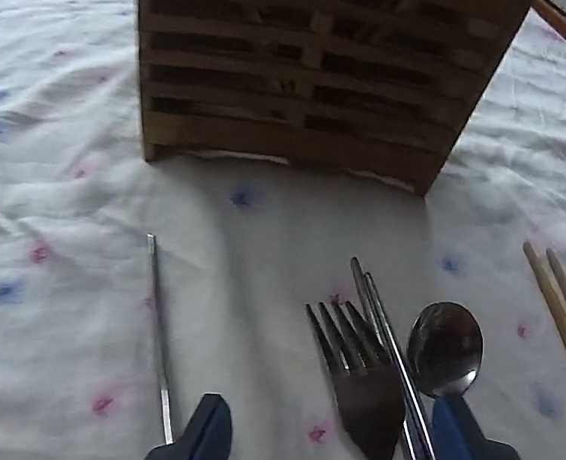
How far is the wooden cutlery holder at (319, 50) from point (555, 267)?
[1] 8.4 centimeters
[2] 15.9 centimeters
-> 2
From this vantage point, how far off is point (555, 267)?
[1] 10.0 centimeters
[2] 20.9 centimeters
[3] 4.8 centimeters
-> 2
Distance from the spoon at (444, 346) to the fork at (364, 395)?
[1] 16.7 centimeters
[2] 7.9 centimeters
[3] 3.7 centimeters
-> 3
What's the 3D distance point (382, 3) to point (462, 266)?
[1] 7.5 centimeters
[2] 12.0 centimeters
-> 2
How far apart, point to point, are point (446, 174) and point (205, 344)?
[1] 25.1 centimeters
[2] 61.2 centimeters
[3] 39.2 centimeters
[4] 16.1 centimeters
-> 4
